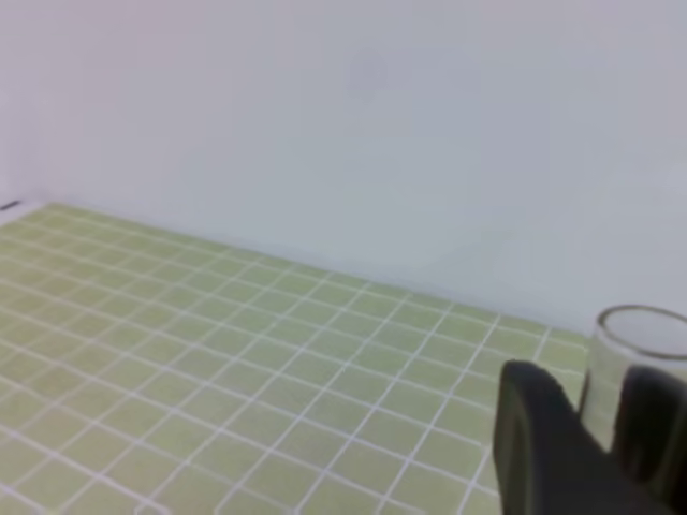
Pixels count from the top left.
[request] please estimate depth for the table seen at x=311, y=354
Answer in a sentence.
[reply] Along the camera's viewing axis, the table seen at x=311, y=354 is 596 millimeters out.
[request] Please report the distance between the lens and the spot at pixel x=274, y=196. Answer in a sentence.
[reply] From the lens, the spot at pixel x=274, y=196 is about 737 millimeters away.
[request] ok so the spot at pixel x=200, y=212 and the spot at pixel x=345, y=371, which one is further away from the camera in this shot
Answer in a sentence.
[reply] Checking the spot at pixel x=200, y=212 against the spot at pixel x=345, y=371, the farther from the camera turns out to be the spot at pixel x=200, y=212.
